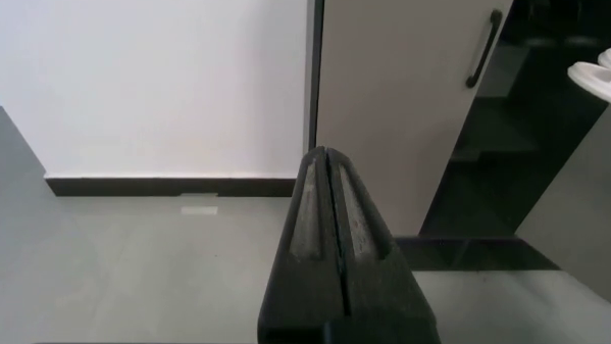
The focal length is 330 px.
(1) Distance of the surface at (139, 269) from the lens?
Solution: The surface at (139, 269) appears at a camera distance of 69.1 cm.
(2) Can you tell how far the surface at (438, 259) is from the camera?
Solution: Seen from the camera, the surface at (438, 259) lies at a depth of 75.0 cm.
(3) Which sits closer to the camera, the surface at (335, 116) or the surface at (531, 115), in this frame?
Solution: In the comparison between the surface at (335, 116) and the surface at (531, 115), the closer to the camera is the surface at (335, 116).
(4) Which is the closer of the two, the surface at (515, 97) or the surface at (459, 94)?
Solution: Of the surface at (459, 94) and the surface at (515, 97), the one nearer the lens is the surface at (459, 94).
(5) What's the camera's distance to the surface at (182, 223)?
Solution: The surface at (182, 223) lies at roughly 78.7 cm from the camera.
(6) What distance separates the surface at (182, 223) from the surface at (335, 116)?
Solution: The distance from the surface at (182, 223) to the surface at (335, 116) is 51.9 cm.
